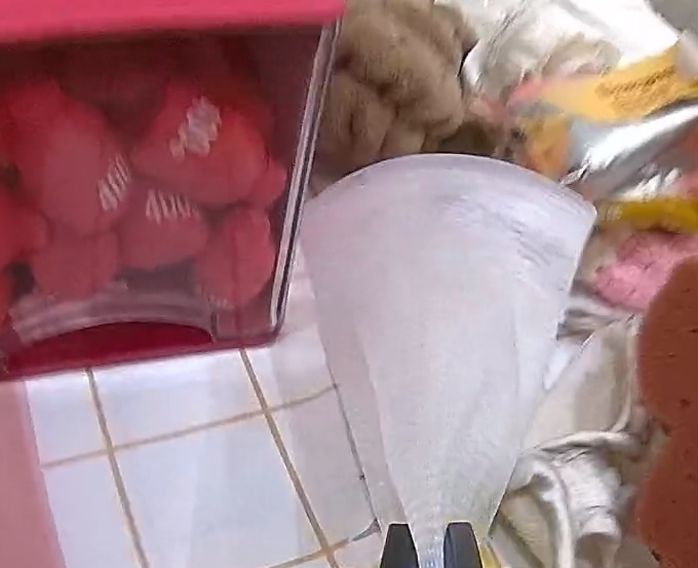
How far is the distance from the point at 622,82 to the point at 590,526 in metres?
0.16

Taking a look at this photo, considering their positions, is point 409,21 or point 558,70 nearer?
point 409,21

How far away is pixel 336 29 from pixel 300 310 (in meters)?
0.11

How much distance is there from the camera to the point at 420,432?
0.15 metres

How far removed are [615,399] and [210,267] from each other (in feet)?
0.45

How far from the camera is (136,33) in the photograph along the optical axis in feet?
0.51

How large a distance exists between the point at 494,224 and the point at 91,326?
12.2 cm

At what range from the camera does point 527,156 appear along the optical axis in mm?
253

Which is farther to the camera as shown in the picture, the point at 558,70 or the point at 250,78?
the point at 558,70

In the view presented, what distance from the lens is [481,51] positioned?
0.34m

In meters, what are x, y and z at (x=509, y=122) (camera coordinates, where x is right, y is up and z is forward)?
(0.058, 0.060, 0.274)

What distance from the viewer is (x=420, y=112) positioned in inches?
10.52

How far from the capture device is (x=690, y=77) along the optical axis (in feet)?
0.81

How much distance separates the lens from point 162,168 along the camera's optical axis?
0.19 m

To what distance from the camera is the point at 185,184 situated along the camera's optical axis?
0.20 metres

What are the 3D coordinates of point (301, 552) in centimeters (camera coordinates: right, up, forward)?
(-1.4, -7.4, 20.3)

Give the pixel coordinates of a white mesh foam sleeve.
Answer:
[446, 291]
